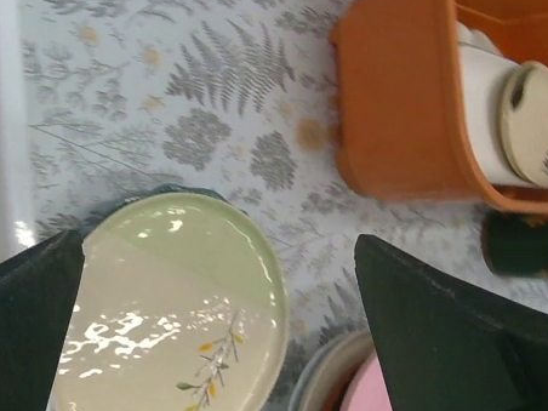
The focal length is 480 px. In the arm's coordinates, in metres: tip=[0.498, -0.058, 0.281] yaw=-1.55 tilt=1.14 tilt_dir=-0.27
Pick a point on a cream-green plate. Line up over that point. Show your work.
Cream-green plate: pixel (173, 355)
Spot straight below the gripper: (45, 259)
Gap right in the picture ≈ 0.092 m
Gap up in the picture ≈ -0.073 m
Picture right, in the arm's axes = (cos(yaw), sin(yaw)) = (cos(-1.55), sin(-1.55)) = (0.021, -1.000)
Picture up, in the arm's axes = (-sin(yaw), cos(yaw)) = (1.000, 0.021)
Move = gap right * picture right + gap up * picture up = 0.092 * (0.021, -1.000) + (-0.073) * (1.000, 0.021) = (-0.071, -0.094) m
Target = tip + move = (0.498, -0.058) + (-0.071, -0.094) = (0.427, -0.152) m
Length of the move = sqrt((-0.071)^2 + (-0.094)^2) = 0.118 m
Lined up before moving (within 0.02 m)? 0.118 >= 0.02, so no
